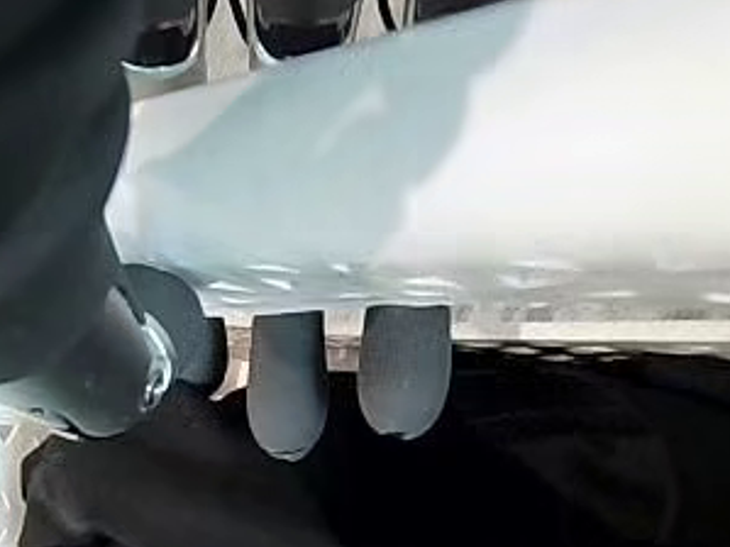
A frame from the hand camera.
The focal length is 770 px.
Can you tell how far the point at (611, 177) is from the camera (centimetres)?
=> 7.6cm.
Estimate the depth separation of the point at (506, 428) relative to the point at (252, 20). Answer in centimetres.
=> 5.6cm.
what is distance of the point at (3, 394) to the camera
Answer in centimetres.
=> 8.7cm.
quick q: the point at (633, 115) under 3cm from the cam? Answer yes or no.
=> No.
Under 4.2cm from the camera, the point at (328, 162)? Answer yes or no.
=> No.
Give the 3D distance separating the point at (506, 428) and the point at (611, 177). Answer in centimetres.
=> 11.1cm.
